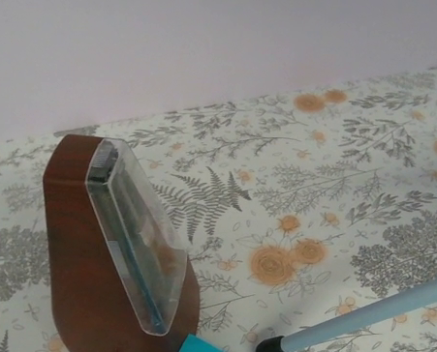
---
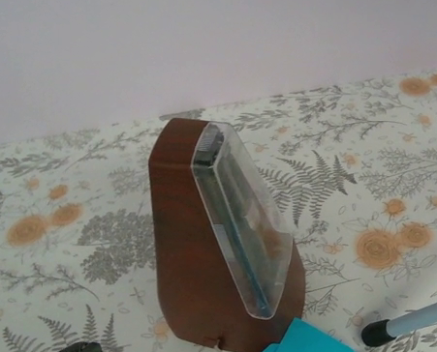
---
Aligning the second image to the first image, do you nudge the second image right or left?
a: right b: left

b: left

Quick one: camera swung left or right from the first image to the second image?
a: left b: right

a: left

